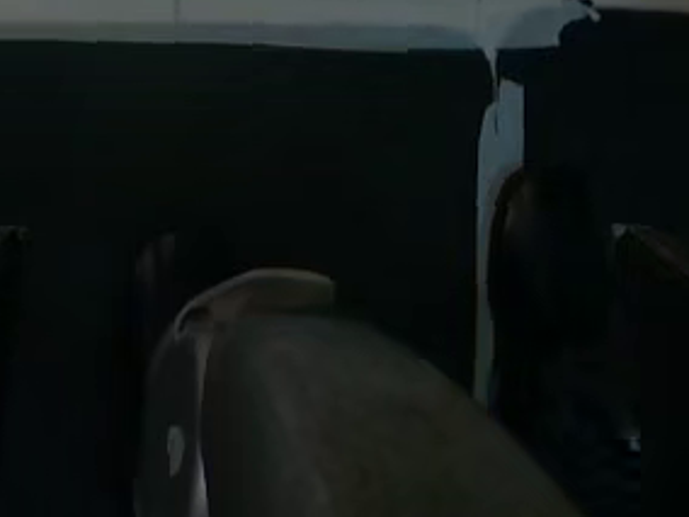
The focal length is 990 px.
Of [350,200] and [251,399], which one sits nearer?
[251,399]

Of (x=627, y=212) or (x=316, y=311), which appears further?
(x=627, y=212)

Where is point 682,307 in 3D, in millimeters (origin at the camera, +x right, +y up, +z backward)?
(31, -4, -96)

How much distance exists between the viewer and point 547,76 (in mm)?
705

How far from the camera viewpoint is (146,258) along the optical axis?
642mm

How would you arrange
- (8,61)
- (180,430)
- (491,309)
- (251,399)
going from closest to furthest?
(251,399)
(180,430)
(8,61)
(491,309)

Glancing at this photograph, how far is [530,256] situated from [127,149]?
0.956 feet

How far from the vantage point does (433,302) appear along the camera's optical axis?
711 mm

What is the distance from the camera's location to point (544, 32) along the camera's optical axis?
0.700 meters

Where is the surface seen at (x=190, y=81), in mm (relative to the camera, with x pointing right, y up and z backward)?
(-103, 118, -645)

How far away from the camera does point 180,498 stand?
0.986 feet

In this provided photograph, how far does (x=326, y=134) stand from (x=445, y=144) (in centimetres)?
8.5

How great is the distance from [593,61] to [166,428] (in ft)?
1.581

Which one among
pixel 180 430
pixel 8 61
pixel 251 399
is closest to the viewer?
pixel 251 399

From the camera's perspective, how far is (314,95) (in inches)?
26.26

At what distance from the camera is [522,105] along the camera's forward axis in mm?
704

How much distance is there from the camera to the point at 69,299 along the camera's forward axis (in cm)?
64.4

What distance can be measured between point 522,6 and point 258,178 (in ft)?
0.729

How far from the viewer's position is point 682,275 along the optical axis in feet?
0.315

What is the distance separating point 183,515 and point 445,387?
10.9 centimetres

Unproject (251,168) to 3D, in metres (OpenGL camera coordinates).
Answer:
(-0.063, 0.061, -0.664)

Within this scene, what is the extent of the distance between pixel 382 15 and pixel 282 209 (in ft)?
0.489

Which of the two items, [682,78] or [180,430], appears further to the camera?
[682,78]
